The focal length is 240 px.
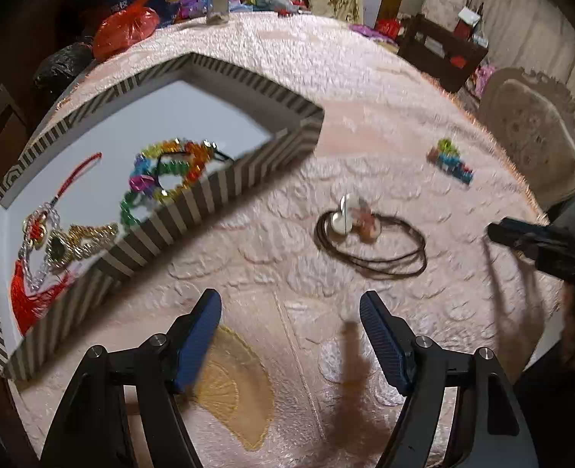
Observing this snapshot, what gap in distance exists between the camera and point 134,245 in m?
0.109

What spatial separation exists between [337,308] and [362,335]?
2.3 centimetres

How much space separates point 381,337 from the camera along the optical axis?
0.085 m

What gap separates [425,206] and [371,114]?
13.2 cm

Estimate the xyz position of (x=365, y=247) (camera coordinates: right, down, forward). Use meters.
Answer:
(0.053, 0.009, 0.153)

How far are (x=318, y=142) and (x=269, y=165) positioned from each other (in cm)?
6.4

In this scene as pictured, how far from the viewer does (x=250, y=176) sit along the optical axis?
0.501 feet

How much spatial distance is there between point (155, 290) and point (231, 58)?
0.364 metres

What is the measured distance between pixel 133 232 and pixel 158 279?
0.129 feet

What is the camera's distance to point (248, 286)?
13.3 centimetres

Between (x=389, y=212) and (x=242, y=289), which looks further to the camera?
(x=389, y=212)

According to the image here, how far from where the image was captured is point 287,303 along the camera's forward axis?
131mm

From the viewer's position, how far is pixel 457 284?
14.5 cm

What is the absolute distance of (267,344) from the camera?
11.8 cm

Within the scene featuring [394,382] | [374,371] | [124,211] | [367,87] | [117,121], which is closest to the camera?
[394,382]

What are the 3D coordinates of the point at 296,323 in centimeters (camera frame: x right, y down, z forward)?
(0.5, 5.0, 12.5)

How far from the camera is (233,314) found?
0.124 meters

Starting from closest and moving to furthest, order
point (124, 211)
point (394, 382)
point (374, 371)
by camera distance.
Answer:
point (394, 382) < point (374, 371) < point (124, 211)

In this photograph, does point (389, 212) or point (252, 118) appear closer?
point (389, 212)

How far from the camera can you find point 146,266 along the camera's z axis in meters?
0.131

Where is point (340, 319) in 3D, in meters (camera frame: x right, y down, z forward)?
(0.031, 0.050, 0.129)

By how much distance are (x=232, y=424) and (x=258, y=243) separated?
0.111 meters

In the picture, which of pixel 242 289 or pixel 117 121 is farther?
pixel 117 121
